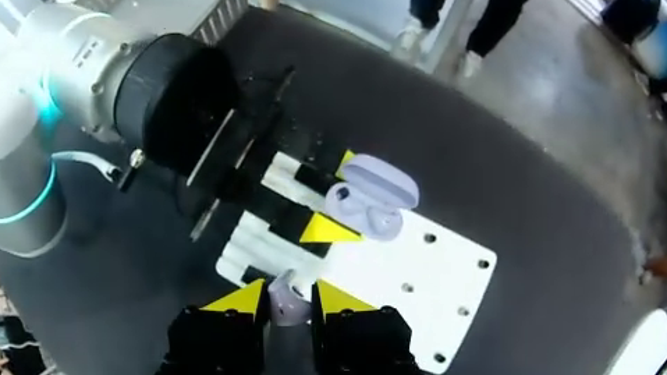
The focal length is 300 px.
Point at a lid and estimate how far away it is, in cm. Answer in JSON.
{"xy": [366, 172], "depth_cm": 16.0}
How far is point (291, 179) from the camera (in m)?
0.322
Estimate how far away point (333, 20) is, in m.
1.226
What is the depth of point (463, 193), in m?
0.315
